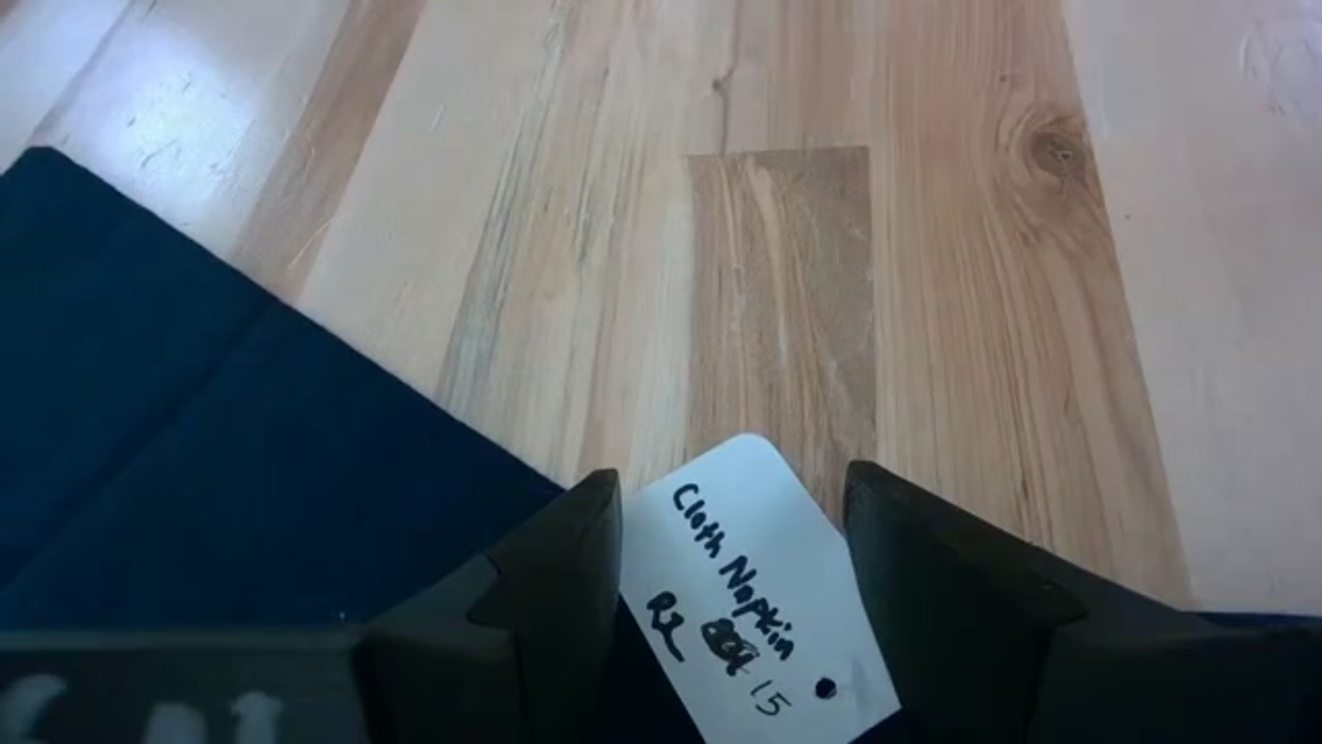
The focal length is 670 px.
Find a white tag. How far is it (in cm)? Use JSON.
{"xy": [736, 565], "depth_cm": 10.5}
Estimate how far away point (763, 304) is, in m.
0.14
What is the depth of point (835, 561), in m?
0.10
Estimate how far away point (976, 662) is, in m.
0.07
